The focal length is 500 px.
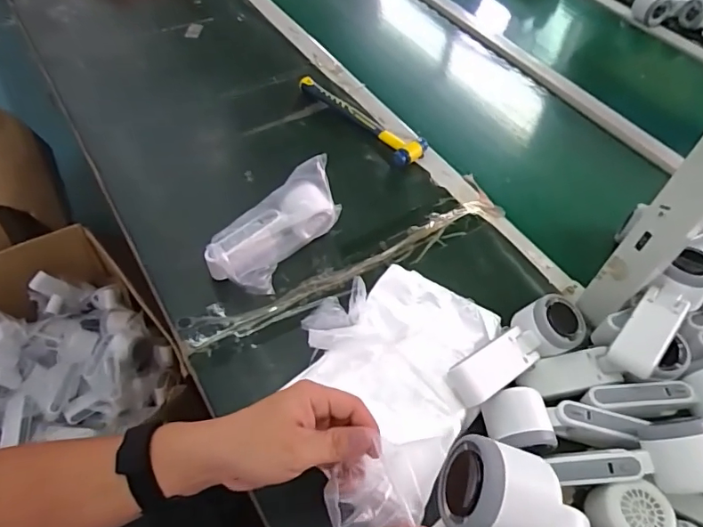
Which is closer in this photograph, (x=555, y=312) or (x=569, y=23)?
(x=555, y=312)

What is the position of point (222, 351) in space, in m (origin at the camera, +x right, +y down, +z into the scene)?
(-0.137, 0.093, 0.530)

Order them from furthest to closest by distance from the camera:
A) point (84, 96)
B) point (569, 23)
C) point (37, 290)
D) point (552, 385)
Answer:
point (569, 23) → point (37, 290) → point (84, 96) → point (552, 385)

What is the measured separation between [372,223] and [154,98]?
443 mm

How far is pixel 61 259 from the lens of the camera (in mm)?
1023

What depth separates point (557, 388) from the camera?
0.499m

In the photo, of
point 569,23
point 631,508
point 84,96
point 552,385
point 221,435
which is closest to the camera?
point 221,435

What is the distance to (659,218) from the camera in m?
0.453

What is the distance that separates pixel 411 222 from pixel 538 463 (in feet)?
1.307

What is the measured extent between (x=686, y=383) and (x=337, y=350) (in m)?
0.350

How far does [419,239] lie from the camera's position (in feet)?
2.092

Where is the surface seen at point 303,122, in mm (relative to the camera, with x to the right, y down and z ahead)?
(-75, -222, 782)

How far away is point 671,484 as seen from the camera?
41.4 cm

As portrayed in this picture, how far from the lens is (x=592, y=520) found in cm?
42.2

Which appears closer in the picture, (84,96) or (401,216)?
(401,216)

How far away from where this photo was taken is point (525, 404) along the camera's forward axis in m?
0.462

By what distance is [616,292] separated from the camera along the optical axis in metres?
0.526

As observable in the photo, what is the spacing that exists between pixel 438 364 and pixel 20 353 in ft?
2.633

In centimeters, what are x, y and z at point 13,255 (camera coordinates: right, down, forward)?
(-66.9, -1.5, 98.6)

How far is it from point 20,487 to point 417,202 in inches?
20.66

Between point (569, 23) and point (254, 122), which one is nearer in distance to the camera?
point (254, 122)

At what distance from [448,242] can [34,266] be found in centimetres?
84.8

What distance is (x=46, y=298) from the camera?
1017 mm
